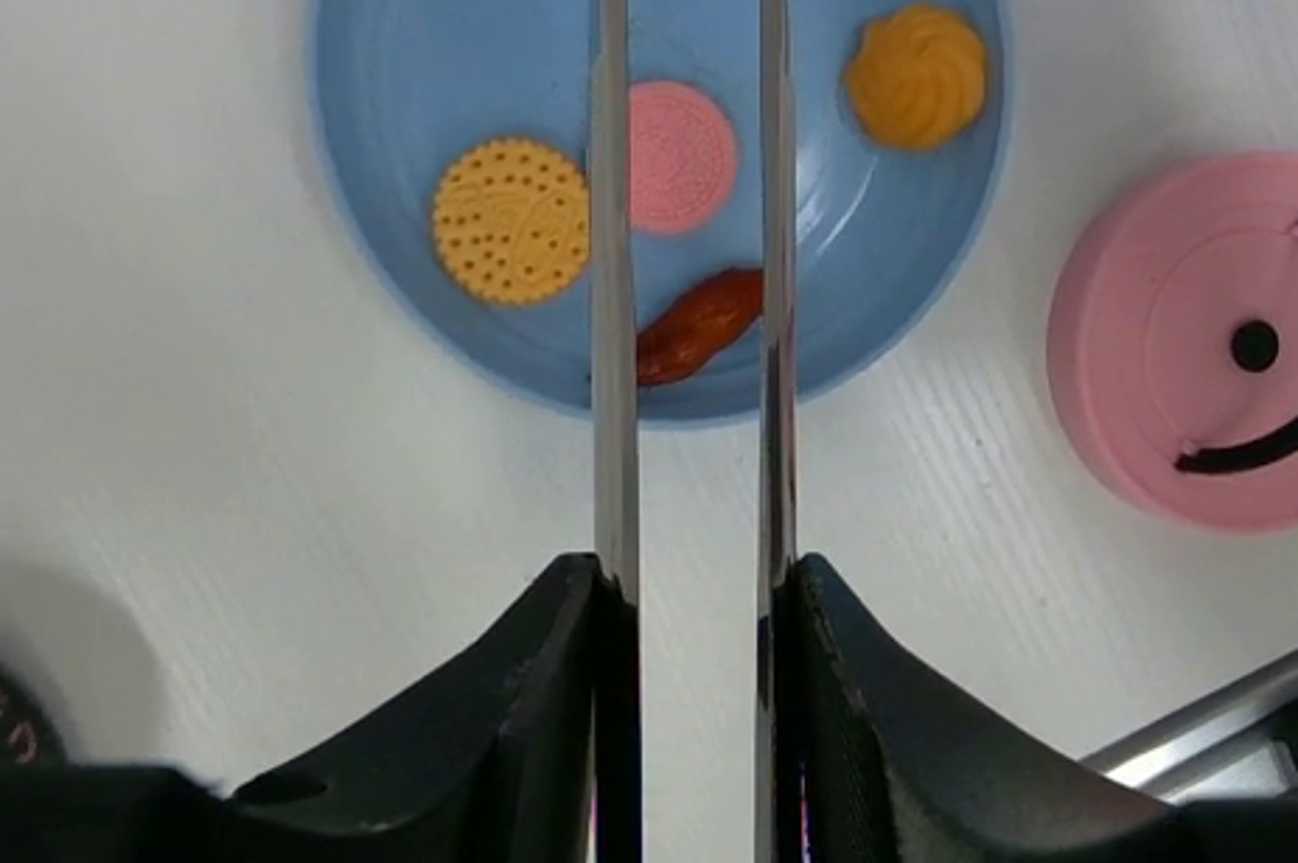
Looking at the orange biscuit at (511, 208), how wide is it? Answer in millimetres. ~44 mm
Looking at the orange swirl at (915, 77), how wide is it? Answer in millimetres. ~40 mm
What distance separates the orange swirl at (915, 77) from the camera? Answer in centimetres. ~31.4 cm
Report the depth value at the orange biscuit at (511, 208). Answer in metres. ~0.314 m
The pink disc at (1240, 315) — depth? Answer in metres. ~0.346 m
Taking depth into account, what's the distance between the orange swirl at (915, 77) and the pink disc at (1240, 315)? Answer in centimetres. ~13.2 cm
